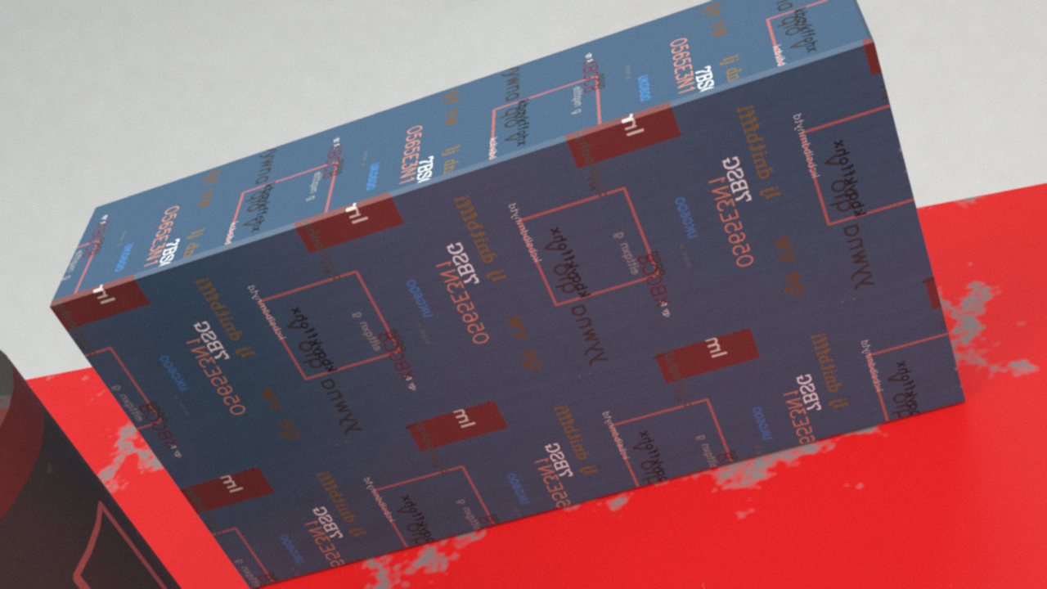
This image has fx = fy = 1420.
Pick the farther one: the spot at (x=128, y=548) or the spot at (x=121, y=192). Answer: the spot at (x=121, y=192)
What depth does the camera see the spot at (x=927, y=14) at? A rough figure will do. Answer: 66 inches
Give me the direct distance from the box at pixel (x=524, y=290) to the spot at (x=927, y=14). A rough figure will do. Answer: 59 inches
